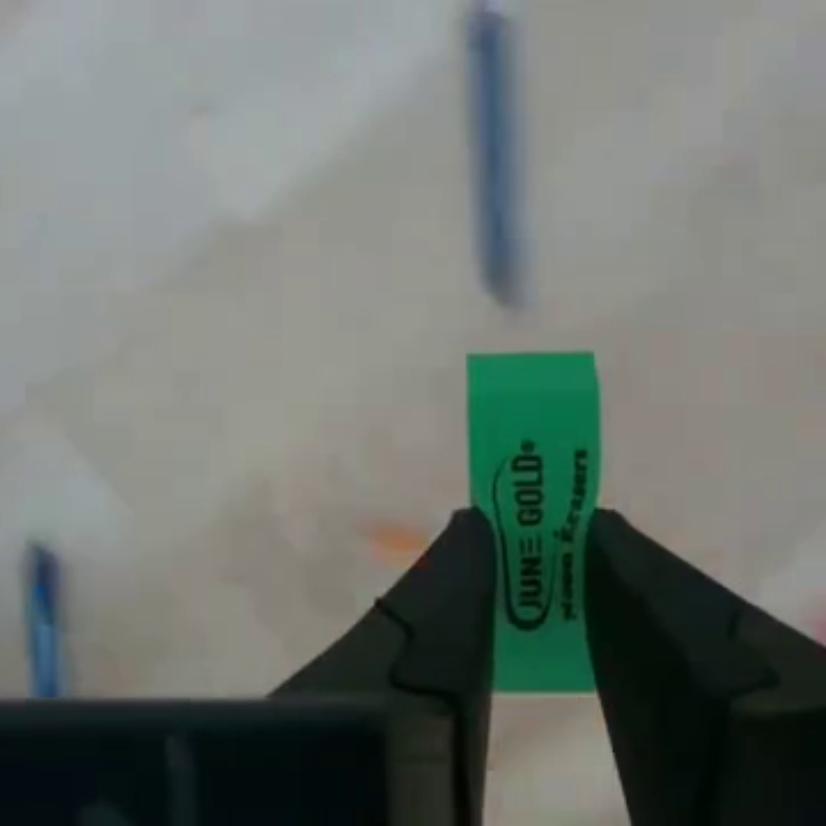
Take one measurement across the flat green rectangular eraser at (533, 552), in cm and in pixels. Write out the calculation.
True span: about 5.0 cm
Edges: (533, 354), (533, 691)
Span in the image = 691 - 354 = 337 px
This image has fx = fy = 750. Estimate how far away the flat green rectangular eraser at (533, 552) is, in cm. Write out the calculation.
Distance = focal length * true span / span in the image = 750 * 5.0 / 337 = 11.1 cm
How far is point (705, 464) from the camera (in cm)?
24.3
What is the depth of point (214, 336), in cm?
23.9
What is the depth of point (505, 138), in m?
0.228
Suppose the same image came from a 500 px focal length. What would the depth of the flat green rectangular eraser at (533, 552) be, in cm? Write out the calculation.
Distance = focal length * true span / span in the image = 500 * 5.0 / 337 = 7.4 cm
